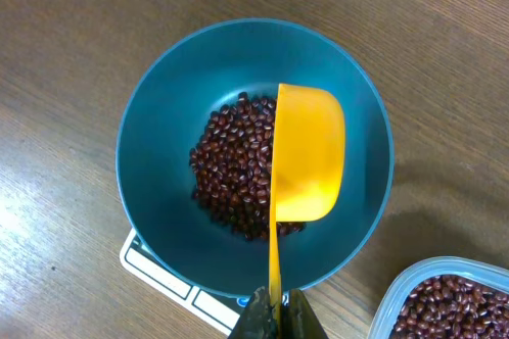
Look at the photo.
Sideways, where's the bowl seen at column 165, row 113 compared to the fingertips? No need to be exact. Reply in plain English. Laterally, the bowl seen at column 165, row 113 lies away from the gripper tips by 8 centimeters to the left.
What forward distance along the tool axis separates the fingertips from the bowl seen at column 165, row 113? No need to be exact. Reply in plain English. In the pointing direction, the distance still to close between the jaws and the bowl seen at column 165, row 113 is 16 centimeters.
